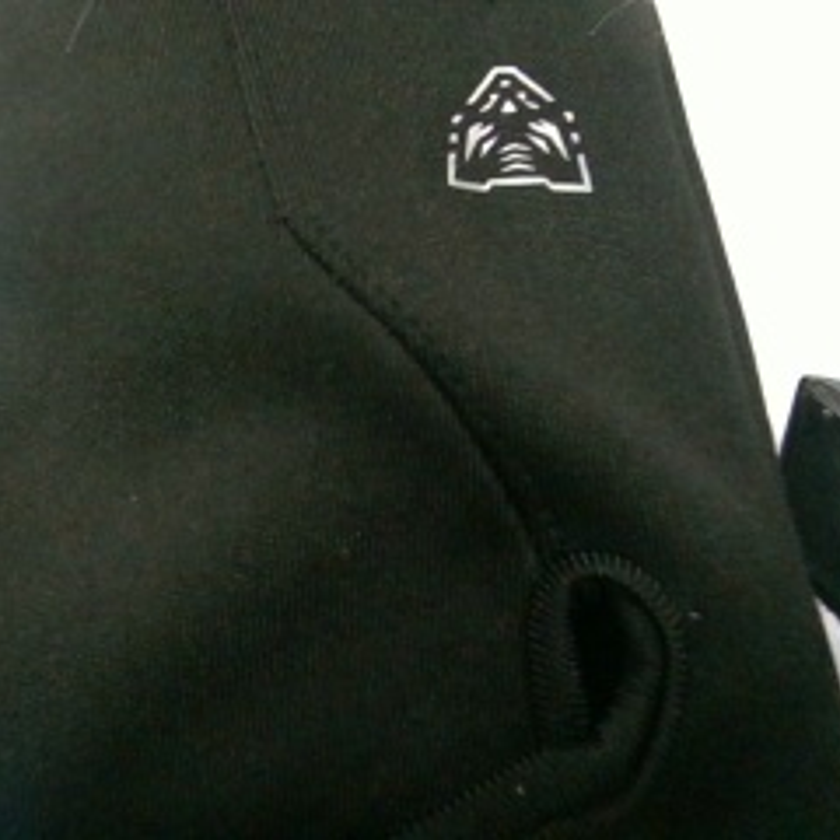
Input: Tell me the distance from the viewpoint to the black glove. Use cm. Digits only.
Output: 7.3
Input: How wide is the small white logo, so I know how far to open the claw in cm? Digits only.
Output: 1.3
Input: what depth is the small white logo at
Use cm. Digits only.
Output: 7.8
